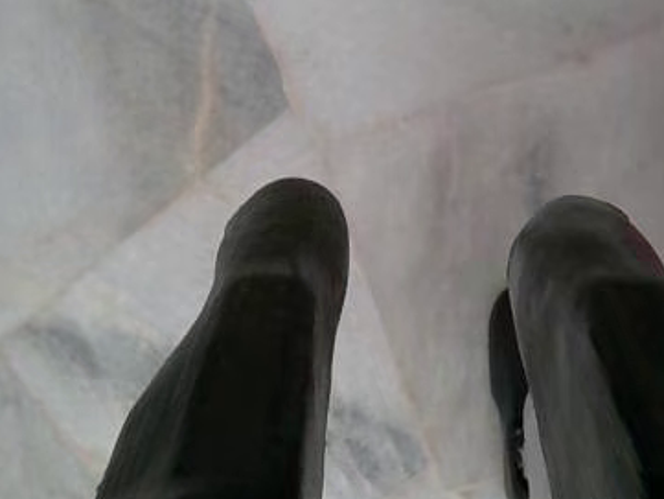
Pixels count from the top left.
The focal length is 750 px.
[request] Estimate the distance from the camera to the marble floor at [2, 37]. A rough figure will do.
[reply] The marble floor at [2, 37] sits 73 centimetres from the camera.
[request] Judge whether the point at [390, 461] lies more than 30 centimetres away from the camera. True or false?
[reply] true
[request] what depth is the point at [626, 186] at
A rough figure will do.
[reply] From the lens, the point at [626, 186] is about 62 centimetres away.
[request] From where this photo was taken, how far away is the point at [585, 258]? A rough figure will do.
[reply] The camera is separated from the point at [585, 258] by 8 centimetres.
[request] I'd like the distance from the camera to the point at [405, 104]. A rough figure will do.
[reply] The depth at the point at [405, 104] is 65 centimetres.
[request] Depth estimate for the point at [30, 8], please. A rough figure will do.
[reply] The point at [30, 8] is at a depth of 72 centimetres.
